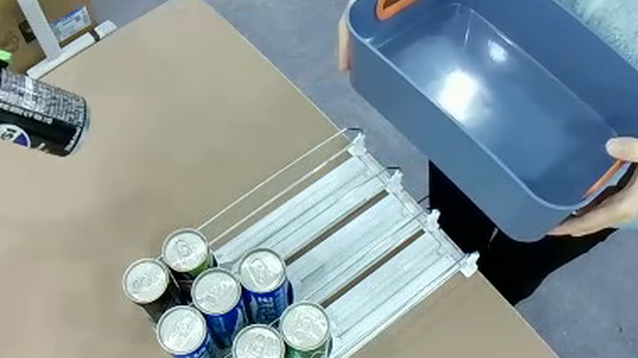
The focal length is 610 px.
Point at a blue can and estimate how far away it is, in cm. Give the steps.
Pixel: (262, 269)
Edge pixels: (245, 291), (288, 280)
Size in pixels = sqrt((288 - 245)^2 + (291 - 280)^2) = 44 px
Real size ≈ 4.5 cm
Depth = focal length * real size / size in pixels = 610 * 4.5 / 44 = 62.4 cm
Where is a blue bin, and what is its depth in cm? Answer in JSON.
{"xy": [508, 93], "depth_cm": 62.2}
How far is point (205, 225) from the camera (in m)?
0.808
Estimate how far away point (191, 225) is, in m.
0.809
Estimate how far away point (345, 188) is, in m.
0.821
